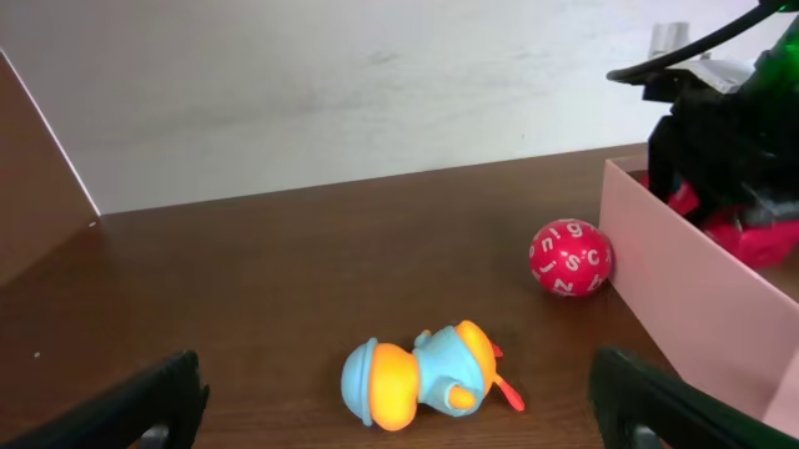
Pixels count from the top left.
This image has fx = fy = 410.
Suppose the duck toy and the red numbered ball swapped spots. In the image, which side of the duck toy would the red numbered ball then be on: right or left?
Left.
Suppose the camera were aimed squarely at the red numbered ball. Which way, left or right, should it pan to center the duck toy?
Left.
